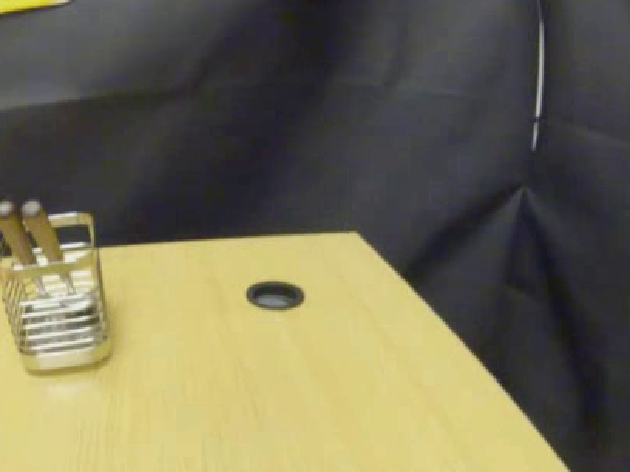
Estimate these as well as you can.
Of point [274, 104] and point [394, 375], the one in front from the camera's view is point [394, 375].
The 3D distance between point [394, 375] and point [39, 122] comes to 57.2 centimetres.
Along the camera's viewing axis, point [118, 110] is 62.5 centimetres out.
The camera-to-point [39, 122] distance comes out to 59.0 centimetres.
